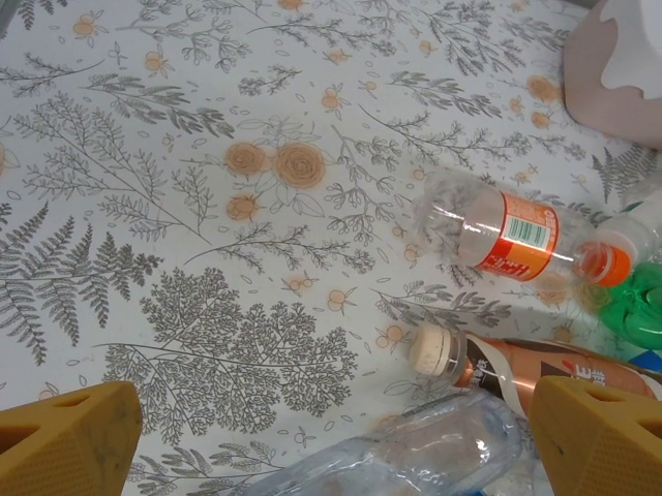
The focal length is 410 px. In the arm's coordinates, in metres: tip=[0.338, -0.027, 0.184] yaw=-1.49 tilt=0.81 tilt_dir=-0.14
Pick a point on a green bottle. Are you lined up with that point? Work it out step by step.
Green bottle: pixel (631, 312)
Going straight down, the gripper lands at: (274, 395)
Error right in the image ≈ 0.254 m
Error up in the image ≈ 0.054 m
Image right, in the arm's axes = (cos(yaw), sin(yaw)) = (cos(-1.49), sin(-1.49)) = (0.081, -0.997)
Image up, in the arm's axes = (-sin(yaw), cos(yaw)) = (0.997, 0.081)
Move = error right × image right + error up × image up = 0.254 × (0.081, -0.997) + 0.054 × (0.997, 0.081) = (0.074, -0.249) m
Goal = tip + move = (0.338, -0.027) + (0.074, -0.249) = (0.412, -0.276) m
Length of the move = √(0.074² + (-0.249)²) = 0.260 m
Lined up (within 0.02 m)? 0.260 ≥ 0.02, so no
